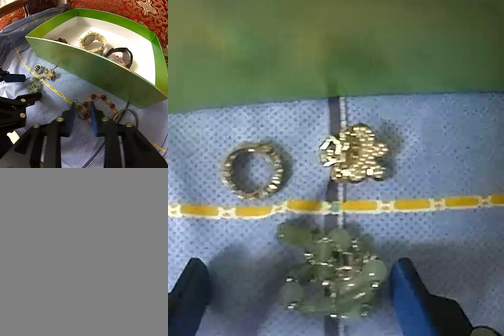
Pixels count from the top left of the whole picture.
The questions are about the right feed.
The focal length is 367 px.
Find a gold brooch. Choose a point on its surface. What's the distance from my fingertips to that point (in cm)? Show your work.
Where the fingertips would meet: pixel (295, 266), depth ≈ 13.1 cm
Gold brooch: pixel (354, 152), depth ≈ 12.7 cm
Forward = object depth − fingertip depth = 12.7 − 13.1 = -0.4 cm
Right of the fingertips ≈ 2.0 cm
Down from the fingertips ≈ -4.1 cm
Total distance = √(forward² + right² + down²) = √((-0.4)² + 2.0² + (-4.1)²) = 4.6 cm
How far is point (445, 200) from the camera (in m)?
0.131
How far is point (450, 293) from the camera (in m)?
0.120
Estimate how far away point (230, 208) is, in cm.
13.2
